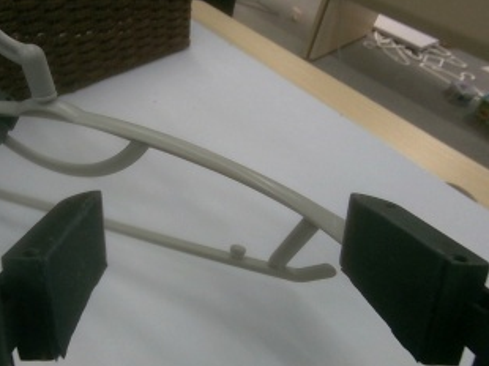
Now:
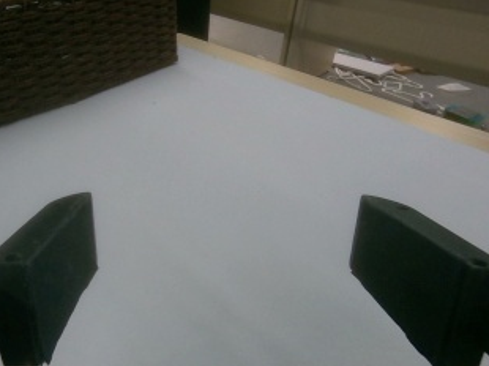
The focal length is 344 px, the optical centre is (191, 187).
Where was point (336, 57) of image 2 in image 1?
[378, 20]
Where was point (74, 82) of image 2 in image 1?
[74, 71]
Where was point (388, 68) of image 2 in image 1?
[432, 41]
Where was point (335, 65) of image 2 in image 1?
[375, 29]
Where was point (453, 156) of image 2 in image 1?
[447, 208]
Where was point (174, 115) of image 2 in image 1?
[171, 120]
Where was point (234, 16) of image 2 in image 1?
out of view
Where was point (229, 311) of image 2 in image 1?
[180, 360]
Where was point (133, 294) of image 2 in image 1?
[96, 329]
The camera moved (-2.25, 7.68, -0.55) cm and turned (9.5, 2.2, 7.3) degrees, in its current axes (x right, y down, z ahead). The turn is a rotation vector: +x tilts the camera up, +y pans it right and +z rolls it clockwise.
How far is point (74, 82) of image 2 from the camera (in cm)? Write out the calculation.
In image 1: (74, 71)
Lens distortion: small
With the camera's turn undone = (74, 71) rotated by (-9.5, -2.2, -7.3) degrees = (54, 146)
Shift in y = 146 - 82 = 64 px
Pixels from centre = 146 - 187 = -41 px
Depth = (focal length * move down - pixels from centre * move ahead) / shift = (344 * 7.68 - (-41) * (-0.55)) / 64 = (2641.92 - 22.55) / 64 = 2619.37 / 64 = 40.9 cm
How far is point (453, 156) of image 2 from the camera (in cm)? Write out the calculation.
In image 1: (447, 208)
Lens distortion: small
With the camera's turn undone = (447, 208) rotated by (-9.5, -2.2, -7.3) degrees = (435, 233)
Shift in y = 233 - 156 = 77 px
Pixels from centre = 233 - 187 = 46 px
Depth = (focal length * move down - pixels from centre * move ahead) / shift = (344 * 7.68 - 46 * (-0.55)) / 77 = (2641.92 - (-25.3)) / 77 = 2667.22 / 77 = 34.6 cm
